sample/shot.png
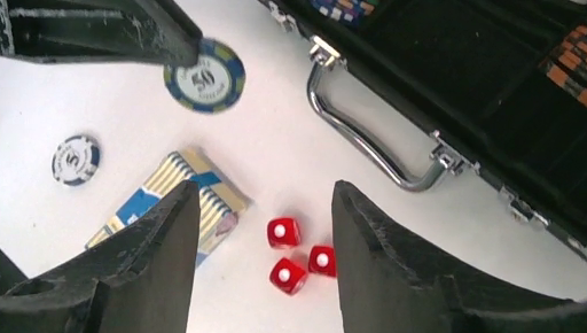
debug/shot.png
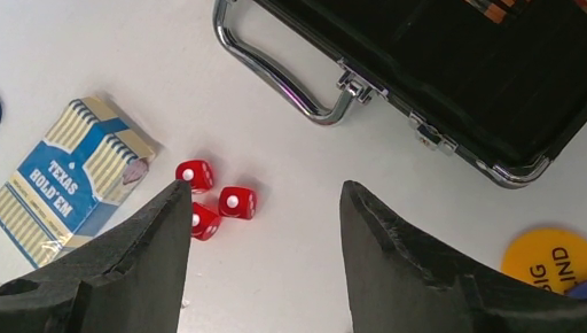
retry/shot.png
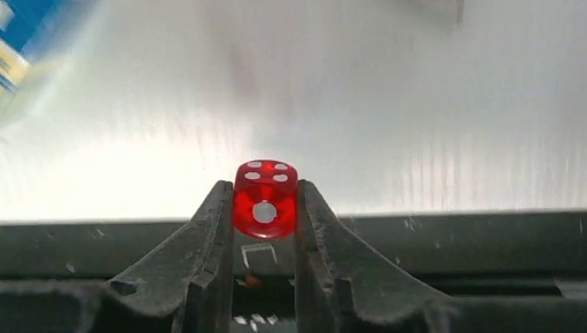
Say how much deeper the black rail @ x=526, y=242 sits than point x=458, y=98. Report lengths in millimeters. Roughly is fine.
The extra depth of the black rail @ x=526, y=242 over point x=458, y=98 is 33 millimetres.

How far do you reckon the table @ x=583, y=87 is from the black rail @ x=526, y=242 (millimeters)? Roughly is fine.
The distance of the table @ x=583, y=87 from the black rail @ x=526, y=242 is about 66 millimetres.

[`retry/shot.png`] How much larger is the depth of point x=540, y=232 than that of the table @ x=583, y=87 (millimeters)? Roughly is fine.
The distance from the camera to point x=540, y=232 minus the distance to the table @ x=583, y=87 comes out to 36 millimetres.

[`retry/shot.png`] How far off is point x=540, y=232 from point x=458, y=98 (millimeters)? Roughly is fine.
The real-world distance between point x=458, y=98 and point x=540, y=232 is approximately 70 millimetres.

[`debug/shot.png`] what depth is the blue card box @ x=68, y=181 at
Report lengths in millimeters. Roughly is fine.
Looking through the camera, the blue card box @ x=68, y=181 is about 304 millimetres away.

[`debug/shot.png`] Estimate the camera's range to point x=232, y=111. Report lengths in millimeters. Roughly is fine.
Looking through the camera, point x=232, y=111 is about 313 millimetres away.

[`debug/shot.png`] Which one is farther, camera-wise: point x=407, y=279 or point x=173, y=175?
Of the pair point x=407, y=279 and point x=173, y=175, the one farther out is point x=173, y=175.

